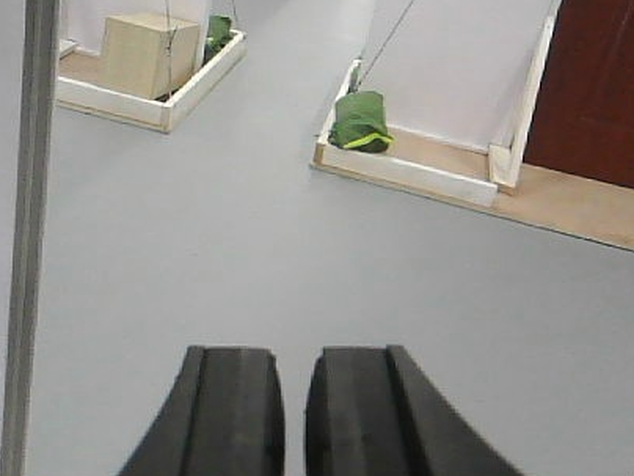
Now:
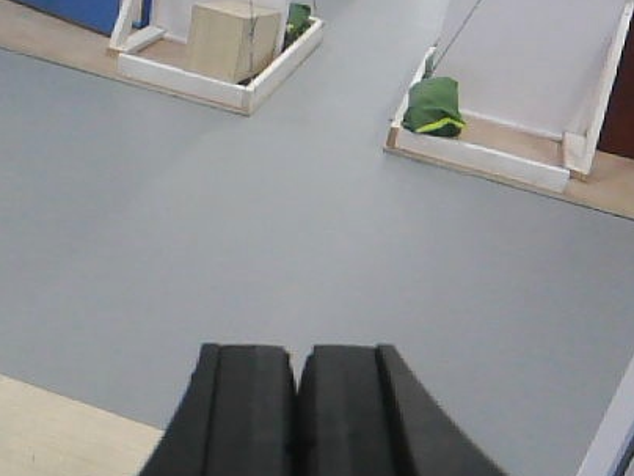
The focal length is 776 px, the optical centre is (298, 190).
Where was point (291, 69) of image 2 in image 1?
[212, 84]
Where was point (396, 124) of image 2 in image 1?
[322, 140]
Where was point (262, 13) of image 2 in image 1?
[180, 26]
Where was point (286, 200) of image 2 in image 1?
[209, 224]
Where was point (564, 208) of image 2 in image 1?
[492, 222]
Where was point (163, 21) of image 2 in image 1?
[74, 34]
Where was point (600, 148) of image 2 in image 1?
[525, 161]
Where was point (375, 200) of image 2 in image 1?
[303, 221]
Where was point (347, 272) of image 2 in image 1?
[276, 300]
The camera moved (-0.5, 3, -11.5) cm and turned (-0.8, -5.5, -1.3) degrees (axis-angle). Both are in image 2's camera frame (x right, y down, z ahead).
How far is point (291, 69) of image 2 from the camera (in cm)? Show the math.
In image 1: (212, 84)
Lens distortion: small
Without the rotation = (212, 84) rotated by (0.8, 5.5, 1.3) degrees = (289, 73)
Parallax in y = 73 − 69 = 4 px, too small to triangulate
Estimated depth ≈ 319.9 cm
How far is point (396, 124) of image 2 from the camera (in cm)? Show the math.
In image 1: (322, 140)
Lens distortion: small
Without the rotation = (322, 140) rotated by (0.8, 5.5, 1.3) degrees = (398, 130)
Parallax in y = 130 − 124 = 6 px, too small to triangulate
Estimated depth ≈ 271.5 cm
